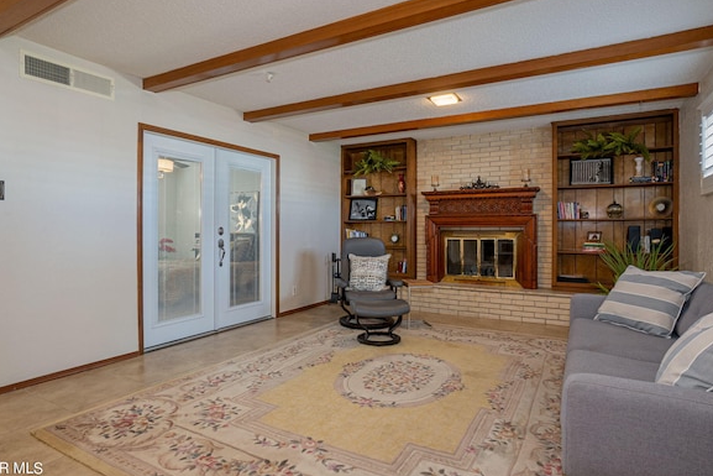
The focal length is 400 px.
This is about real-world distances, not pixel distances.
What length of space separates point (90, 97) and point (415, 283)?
3.63m

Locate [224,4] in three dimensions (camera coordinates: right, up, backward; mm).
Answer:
(-787, 1391, -2354)

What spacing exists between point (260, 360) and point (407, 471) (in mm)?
1859

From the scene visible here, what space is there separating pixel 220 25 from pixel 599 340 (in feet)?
10.2

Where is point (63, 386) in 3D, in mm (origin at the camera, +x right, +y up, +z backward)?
(-2095, -1059, -2886)

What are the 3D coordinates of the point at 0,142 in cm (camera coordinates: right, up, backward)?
(-242, 65, -270)

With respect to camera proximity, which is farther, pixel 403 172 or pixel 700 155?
pixel 403 172

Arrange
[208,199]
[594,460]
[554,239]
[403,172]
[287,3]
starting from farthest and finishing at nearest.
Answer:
[403,172]
[554,239]
[208,199]
[287,3]
[594,460]

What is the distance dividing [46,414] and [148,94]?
265 centimetres

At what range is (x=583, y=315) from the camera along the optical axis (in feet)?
10.3

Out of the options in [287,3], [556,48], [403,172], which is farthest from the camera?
[403,172]

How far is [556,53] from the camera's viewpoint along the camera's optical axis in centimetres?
303

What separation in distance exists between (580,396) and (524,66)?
259 cm

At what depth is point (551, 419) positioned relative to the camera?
2.39 metres

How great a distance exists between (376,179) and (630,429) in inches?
207

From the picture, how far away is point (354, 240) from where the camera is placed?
4.97 m

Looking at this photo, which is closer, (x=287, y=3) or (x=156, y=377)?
(x=287, y=3)

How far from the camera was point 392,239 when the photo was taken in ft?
20.5

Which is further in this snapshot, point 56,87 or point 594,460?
point 56,87

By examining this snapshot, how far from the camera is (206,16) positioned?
2.49 meters

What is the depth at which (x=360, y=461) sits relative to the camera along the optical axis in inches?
77.5

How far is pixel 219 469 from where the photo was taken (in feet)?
6.26

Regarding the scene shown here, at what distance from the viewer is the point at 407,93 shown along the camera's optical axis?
12.1 ft
